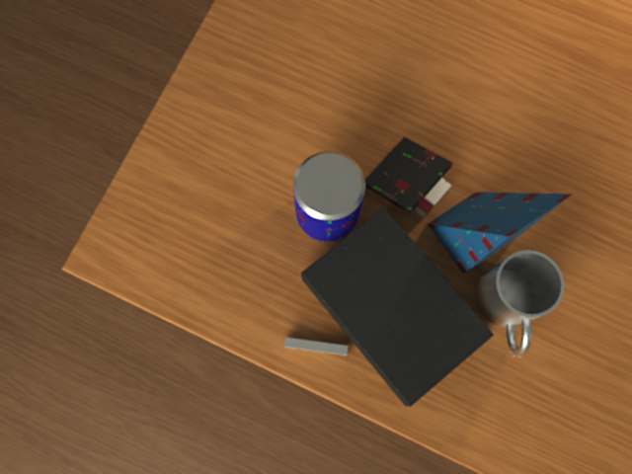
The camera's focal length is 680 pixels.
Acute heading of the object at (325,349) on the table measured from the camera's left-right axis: 8 deg
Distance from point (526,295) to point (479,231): 16 centimeters
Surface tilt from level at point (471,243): 90 deg
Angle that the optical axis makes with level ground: 77 deg
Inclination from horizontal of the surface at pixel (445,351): 0 deg
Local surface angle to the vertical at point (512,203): 21 deg
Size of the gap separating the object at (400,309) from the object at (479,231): 3 centimeters
